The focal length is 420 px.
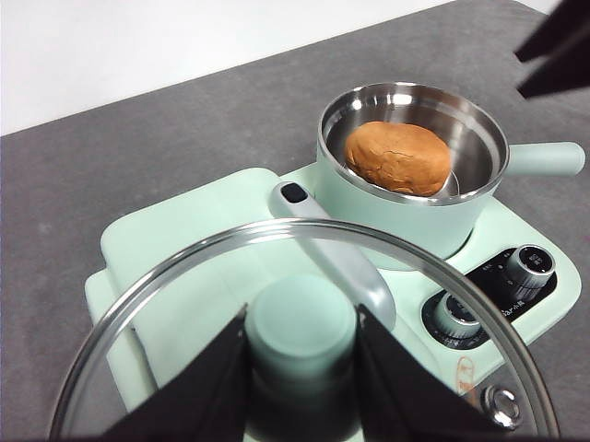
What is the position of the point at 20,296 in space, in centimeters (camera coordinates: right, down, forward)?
(-26.9, 7.2, 40.2)

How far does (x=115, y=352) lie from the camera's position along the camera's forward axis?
0.971 feet

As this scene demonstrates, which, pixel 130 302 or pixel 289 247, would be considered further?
pixel 289 247

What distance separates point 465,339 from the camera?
31.8 centimetres

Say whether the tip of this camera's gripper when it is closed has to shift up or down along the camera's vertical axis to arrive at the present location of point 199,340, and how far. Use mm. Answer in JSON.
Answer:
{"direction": "down", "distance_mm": 51}

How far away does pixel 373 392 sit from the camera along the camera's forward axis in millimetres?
94

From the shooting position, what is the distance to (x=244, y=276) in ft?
1.048

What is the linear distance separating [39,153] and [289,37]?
0.421 meters

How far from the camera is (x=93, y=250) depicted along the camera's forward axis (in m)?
0.440

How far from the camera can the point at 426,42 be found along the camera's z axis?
2.472ft

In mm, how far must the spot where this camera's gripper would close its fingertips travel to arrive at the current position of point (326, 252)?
169

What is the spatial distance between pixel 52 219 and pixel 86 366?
39.1 centimetres

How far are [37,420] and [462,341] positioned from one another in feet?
1.104

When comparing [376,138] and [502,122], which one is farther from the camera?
[502,122]

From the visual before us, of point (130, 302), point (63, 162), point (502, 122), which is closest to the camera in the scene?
point (130, 302)

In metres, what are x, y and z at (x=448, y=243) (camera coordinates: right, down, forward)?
(0.123, 0.018, 0.352)

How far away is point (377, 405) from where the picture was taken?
0.093 meters

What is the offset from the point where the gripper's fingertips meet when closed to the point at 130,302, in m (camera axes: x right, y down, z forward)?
(-0.064, 0.000, 0.032)

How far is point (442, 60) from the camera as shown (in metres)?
0.713

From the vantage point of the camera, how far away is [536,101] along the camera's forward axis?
64.0 centimetres

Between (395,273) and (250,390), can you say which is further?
(395,273)

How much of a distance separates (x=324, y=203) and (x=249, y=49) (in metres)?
0.428

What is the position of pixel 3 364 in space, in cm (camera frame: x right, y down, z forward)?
(-25.6, 12.3, 35.9)

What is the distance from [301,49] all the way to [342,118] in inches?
15.80

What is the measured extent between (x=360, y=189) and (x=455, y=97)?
15.0 cm

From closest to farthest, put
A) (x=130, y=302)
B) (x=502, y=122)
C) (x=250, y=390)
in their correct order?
(x=250, y=390)
(x=130, y=302)
(x=502, y=122)

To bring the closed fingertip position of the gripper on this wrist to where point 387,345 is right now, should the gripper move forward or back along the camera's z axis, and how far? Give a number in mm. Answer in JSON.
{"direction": "back", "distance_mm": 29}
